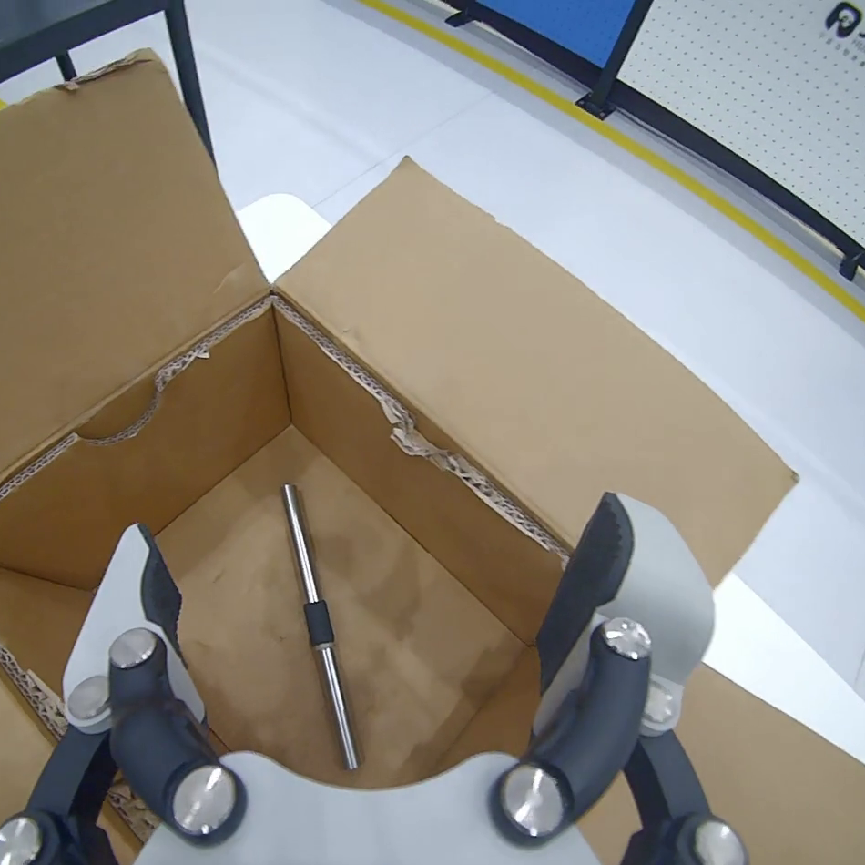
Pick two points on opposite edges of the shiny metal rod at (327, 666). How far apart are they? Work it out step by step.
Physical size ≈ 21.4 cm
Edge pixels: (288, 484), (350, 769)
Size in the image = √((350 − 288)² + (769 − 484)²) = 292 px
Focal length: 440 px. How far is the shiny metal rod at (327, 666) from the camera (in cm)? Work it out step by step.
Distance from the camera = focal length × physical size ÷ size in the image = 440 × 21.4 ÷ 292 = 32.2 cm
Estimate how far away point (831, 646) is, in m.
1.06
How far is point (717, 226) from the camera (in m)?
1.55
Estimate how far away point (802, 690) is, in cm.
38.0
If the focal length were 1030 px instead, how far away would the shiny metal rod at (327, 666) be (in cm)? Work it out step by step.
Distance from the camera = focal length × physical size ÷ size in the image = 1030 × 21.4 ÷ 292 = 75.5 cm
